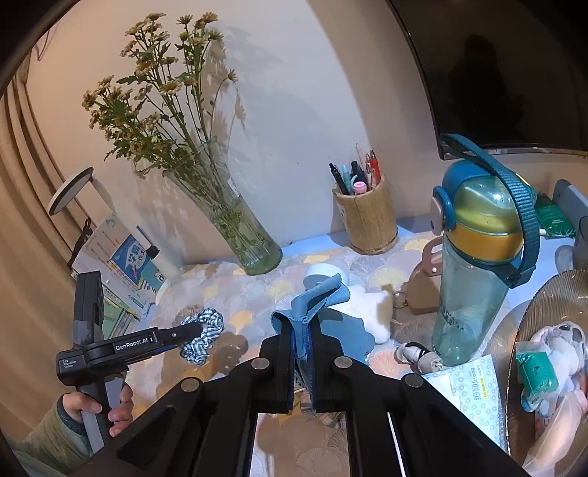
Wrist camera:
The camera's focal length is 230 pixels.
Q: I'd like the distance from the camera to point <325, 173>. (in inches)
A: About 14.9 in.
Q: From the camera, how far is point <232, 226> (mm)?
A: About 427 mm.
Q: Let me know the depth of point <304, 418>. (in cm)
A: About 22.8 cm.
